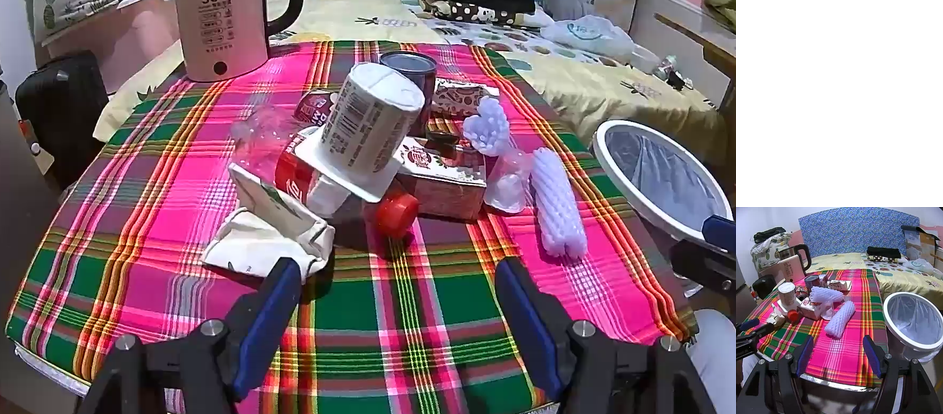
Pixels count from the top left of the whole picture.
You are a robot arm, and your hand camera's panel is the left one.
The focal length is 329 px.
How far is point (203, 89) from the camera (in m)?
0.389
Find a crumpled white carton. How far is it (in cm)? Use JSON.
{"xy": [271, 232], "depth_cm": 19.8}
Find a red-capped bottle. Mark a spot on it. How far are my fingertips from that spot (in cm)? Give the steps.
Where the fingertips would meet: at (395, 261), depth ≈ 13.1 cm
Red-capped bottle: at (396, 210), depth ≈ 19.7 cm
Ahead = object depth − fingertip depth = 19.7 − 13.1 = 6.6 cm
Right of the fingertips ≈ 0.0 cm
Down from the fingertips ≈ -1.3 cm
Straight-line distance = √(ahead² + right² + down²) = √(6.6² + 0.0² + (-1.3)²) = 6.7 cm
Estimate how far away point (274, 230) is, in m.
0.198
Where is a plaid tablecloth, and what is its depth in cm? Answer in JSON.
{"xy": [401, 315], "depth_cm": 18.3}
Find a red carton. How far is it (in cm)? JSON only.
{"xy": [444, 176], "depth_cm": 23.2}
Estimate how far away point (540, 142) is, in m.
0.342
